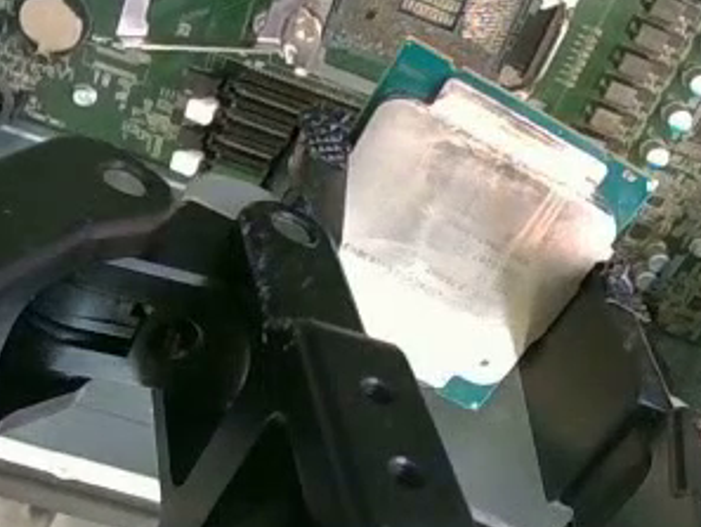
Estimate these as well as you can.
- Tell me the distance between the camera and the surface at [428, 369]. (Unit: mm)
- About 152 mm from the camera.
- Is the distance from the camera to the surface at [312, 454] greater than the distance to the surface at [492, 348]? (yes/no)
- No
- Roughly how far is the surface at [27, 17] from the surface at [312, 454] in the actual scene? (Unit: mm)
- ~267 mm
- Which is further off, the surface at [27, 17] or the surface at [470, 360]?
- The farther one is the surface at [27, 17].
- Please report the distance between the lens and the surface at [699, 204]. (Unit: mm)
- Estimated at 334 mm.
- How far does the camera sit from the surface at [489, 220]? (Unit: mm)
- I'd estimate 142 mm.
